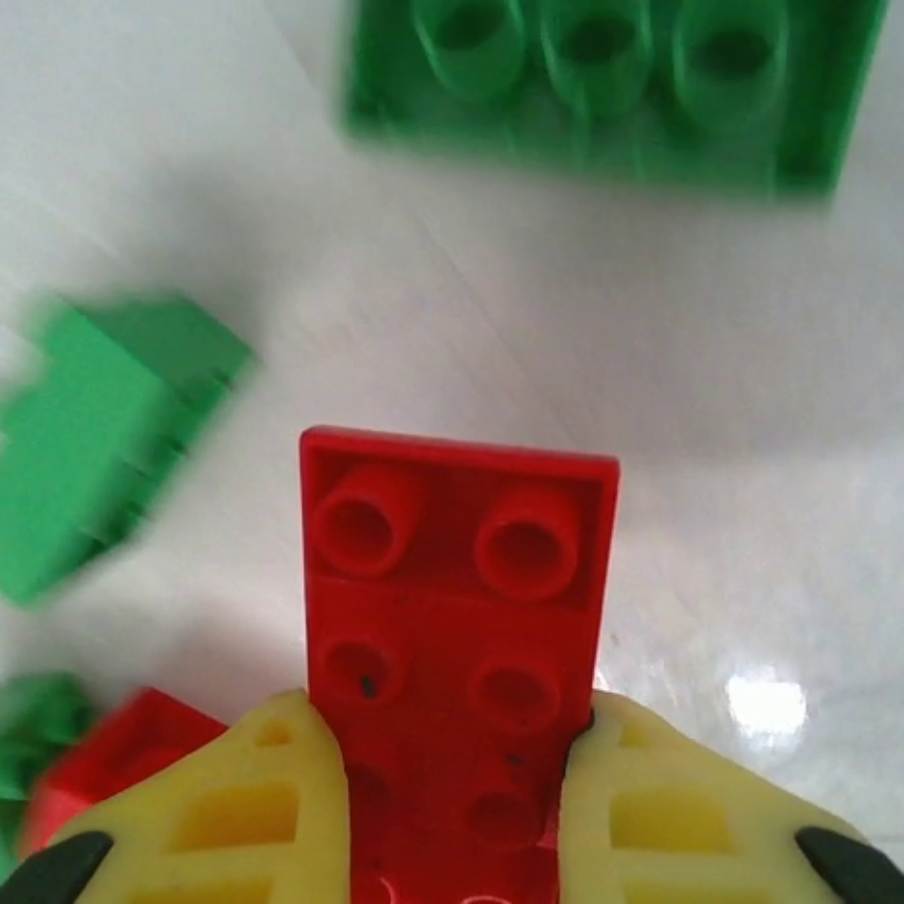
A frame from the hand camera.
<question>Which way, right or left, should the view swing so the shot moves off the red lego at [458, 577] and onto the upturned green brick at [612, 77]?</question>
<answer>right</answer>
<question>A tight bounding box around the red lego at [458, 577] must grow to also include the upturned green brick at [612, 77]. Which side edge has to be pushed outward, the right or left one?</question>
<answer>right</answer>
